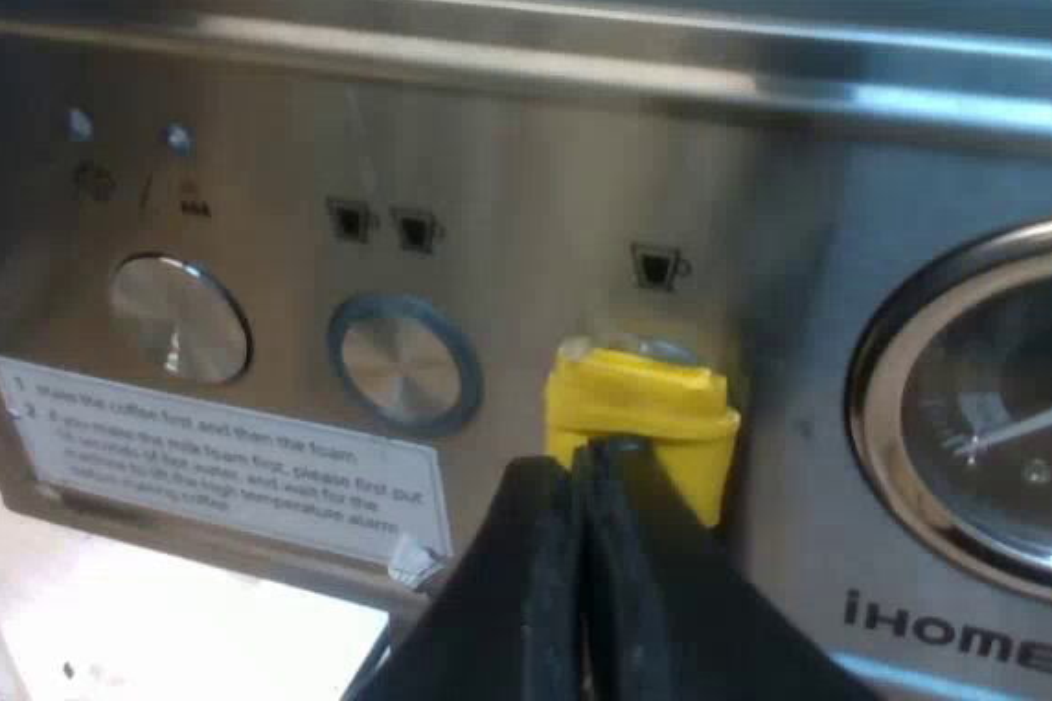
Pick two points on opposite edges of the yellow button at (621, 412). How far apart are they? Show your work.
True size ≈ 2.3 cm
Endpoints: (545, 383), (732, 456)
Size in pixels = √((732 − 545)² + (456 − 383)²) = 201 px
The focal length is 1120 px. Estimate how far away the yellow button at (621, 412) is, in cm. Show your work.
Distance from the camera = focal length × true size / size in pixels = 1120 × 2.3 / 201 = 12.8 cm
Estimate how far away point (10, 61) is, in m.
0.135
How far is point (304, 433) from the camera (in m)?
0.156
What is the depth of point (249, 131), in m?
0.130
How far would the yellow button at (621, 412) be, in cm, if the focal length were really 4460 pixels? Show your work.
Distance from the camera = focal length × true size / size in pixels = 4460 × 2.3 / 201 = 51.0 cm
